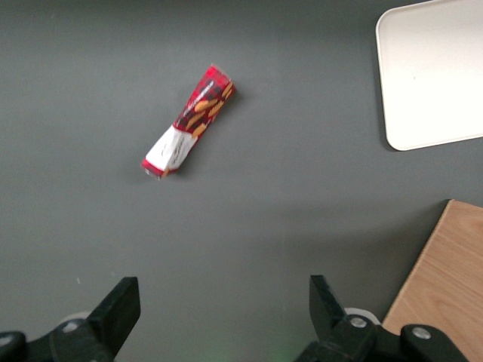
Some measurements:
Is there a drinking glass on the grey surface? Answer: No, there is no drinking glass on the grey surface.
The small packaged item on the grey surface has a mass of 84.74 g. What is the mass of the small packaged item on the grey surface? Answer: 84.74 g
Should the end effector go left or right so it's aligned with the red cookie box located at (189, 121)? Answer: left
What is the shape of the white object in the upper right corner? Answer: Rectangular with rounded corners
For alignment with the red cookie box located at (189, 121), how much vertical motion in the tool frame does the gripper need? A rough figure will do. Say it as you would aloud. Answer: one hundred three millimetres up
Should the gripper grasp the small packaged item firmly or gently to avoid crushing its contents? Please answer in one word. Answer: Gently
